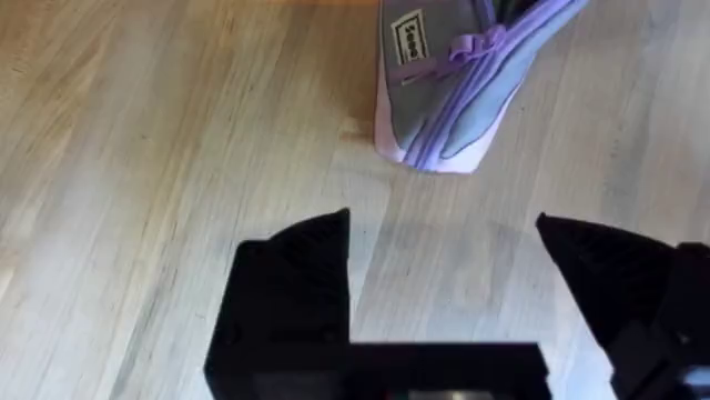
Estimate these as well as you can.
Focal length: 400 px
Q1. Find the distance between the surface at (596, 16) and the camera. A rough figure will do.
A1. Its depth is about 29 centimeters.

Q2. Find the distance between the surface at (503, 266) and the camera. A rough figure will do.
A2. Its depth is about 27 centimeters.

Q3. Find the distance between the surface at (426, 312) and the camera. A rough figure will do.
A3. Its depth is about 27 centimeters.

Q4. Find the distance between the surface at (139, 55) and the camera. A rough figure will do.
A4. Its depth is about 29 centimeters.

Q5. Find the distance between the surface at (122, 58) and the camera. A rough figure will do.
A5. Its depth is about 29 centimeters.

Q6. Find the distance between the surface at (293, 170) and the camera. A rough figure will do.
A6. Its depth is about 28 centimeters.

